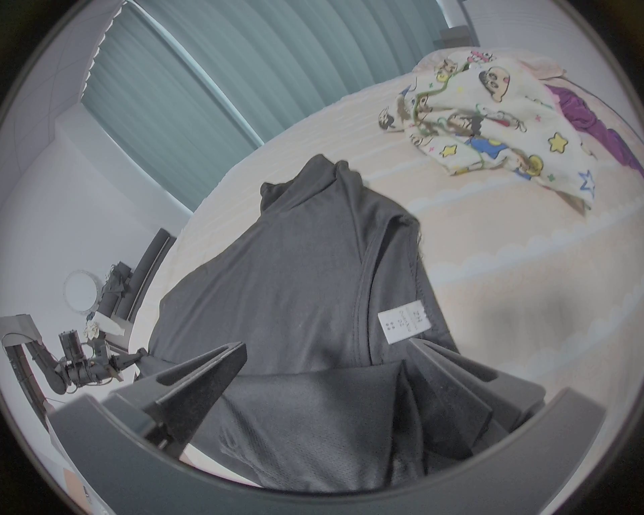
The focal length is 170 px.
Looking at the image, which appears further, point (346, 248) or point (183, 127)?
point (183, 127)

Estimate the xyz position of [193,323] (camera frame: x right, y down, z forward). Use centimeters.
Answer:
(-21.2, 10.8, 23.7)

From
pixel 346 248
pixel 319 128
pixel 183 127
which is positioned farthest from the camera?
pixel 183 127

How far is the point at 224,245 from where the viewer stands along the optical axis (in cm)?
34.1

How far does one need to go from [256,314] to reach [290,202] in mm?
172

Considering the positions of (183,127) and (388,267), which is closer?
(388,267)

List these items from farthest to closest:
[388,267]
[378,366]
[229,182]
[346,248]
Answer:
[229,182], [346,248], [388,267], [378,366]

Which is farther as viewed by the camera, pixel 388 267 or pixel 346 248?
pixel 346 248

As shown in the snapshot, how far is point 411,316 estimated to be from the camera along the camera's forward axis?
0.101 meters

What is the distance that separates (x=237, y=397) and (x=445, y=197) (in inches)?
10.80

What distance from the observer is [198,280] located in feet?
1.015

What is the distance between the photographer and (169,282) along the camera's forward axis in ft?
1.546

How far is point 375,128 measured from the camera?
0.304m

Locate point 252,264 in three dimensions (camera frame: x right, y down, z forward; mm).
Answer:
(-97, 10, 233)

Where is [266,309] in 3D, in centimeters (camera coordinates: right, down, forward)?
(-5.8, 5.4, 17.4)

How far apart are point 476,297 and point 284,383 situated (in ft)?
0.499

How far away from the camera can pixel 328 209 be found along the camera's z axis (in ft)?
0.682

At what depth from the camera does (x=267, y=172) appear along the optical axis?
499 millimetres

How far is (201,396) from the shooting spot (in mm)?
48

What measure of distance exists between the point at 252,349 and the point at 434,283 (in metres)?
0.171

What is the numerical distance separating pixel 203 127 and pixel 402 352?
2.016 meters

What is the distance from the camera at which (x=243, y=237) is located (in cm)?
29.0

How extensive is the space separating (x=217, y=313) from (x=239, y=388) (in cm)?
11.7
